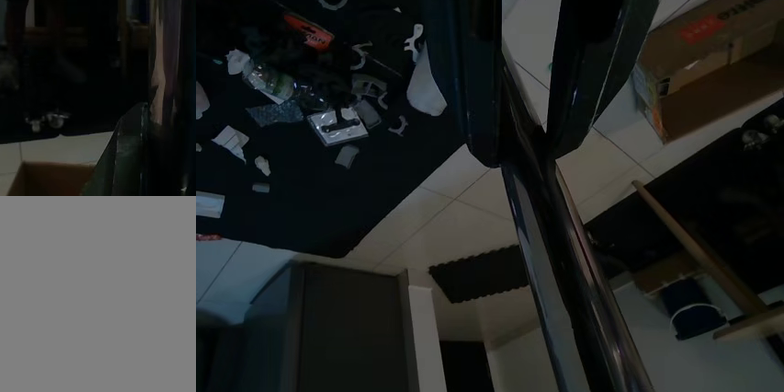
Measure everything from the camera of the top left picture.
Input: in the picture how much farther away point <45, 171> is than point <146, 136>
Measure in millimetres. A rough figure will do.
Output: 993 mm
Input: What is the distance between point <144, 172> and point <146, 136>, measured point to point, in millimetres? A rough figure will do.
Output: 11 mm
Input: Point <185, 45> — depth, in millimetres? A rough figure will do.
Output: 68 mm
Input: How far does point <144, 172> lie from the point of view of this shot, in millimetres? A rough figure will do.
Output: 73 mm
Input: What's the z-distance of point <159, 73> from the camera, in millimetres? A rough figure will do.
Output: 74 mm
Input: Estimate depth: point <140, 178>. Measure in millimetres. A rough figure will do.
Output: 71 mm
Input: Quick one: depth of point <157, 2>, in millimetres? A rough figure will do.
Output: 70 mm
Input: How far is point <185, 45> located from point <140, 178>, in millimetres? A rough figure will do.
Output: 27 mm
